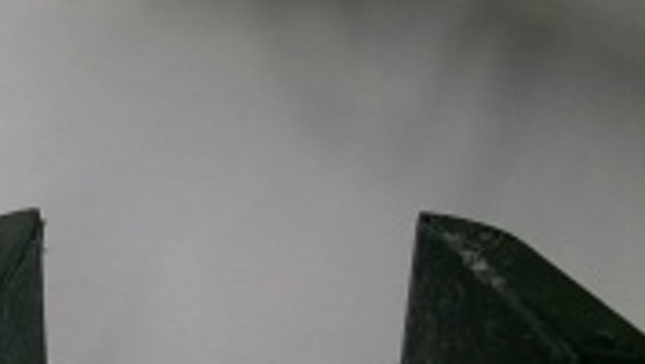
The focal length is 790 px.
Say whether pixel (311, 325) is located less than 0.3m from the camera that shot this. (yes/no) Yes.
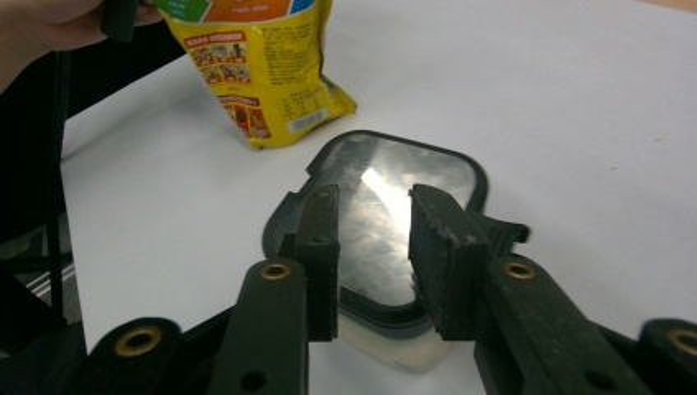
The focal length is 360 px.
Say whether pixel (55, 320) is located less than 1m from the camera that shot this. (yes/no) Yes.
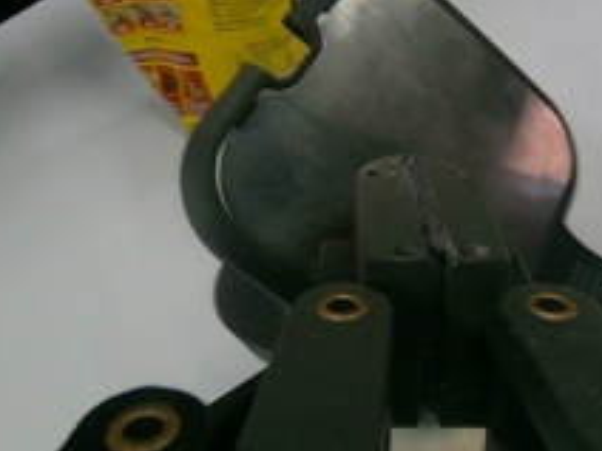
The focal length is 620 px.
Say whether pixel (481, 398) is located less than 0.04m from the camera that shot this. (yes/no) No.
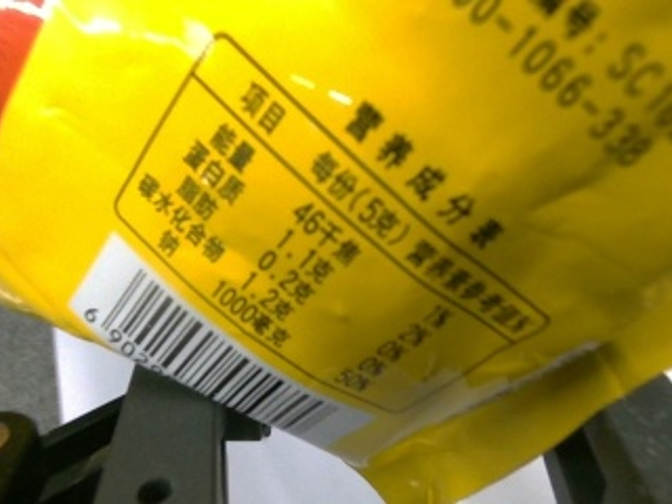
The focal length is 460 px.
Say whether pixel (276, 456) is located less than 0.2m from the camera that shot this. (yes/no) Yes.
